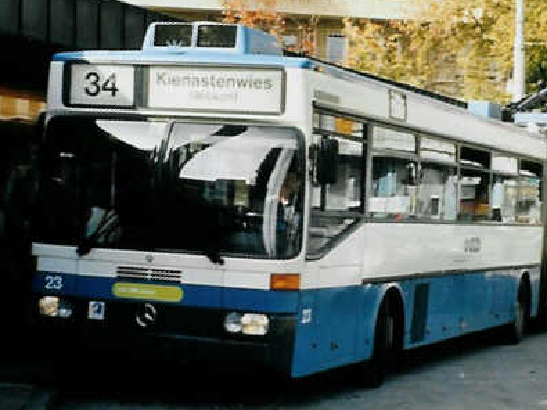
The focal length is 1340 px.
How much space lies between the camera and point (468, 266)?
15.4 metres

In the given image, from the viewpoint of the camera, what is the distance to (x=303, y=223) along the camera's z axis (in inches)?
419

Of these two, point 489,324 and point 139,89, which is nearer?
point 139,89

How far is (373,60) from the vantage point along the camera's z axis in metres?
40.9

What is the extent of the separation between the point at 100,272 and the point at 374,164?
9.25ft

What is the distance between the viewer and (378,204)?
40.7ft

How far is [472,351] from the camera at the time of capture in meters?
16.9

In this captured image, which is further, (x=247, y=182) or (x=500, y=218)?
(x=500, y=218)

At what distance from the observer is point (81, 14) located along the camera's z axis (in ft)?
50.3

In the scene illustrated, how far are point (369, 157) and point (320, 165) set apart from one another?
1460mm

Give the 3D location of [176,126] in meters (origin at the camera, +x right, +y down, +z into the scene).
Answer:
(-0.78, -0.63, 10.90)

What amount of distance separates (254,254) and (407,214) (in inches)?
119

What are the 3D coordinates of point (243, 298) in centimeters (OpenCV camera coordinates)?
(-24, 73, 1055)

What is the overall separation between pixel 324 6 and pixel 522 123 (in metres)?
28.3

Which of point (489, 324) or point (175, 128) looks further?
point (489, 324)

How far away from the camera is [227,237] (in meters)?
10.6

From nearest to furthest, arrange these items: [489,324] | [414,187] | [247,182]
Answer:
[247,182], [414,187], [489,324]

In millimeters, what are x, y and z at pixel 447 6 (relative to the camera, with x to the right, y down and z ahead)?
(5101, -5822, 38869)

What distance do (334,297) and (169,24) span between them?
282 cm

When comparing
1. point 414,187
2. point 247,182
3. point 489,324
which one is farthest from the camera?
point 489,324

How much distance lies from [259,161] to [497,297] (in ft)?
22.8

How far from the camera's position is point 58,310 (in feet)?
36.7

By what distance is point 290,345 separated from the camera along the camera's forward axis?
34.8ft
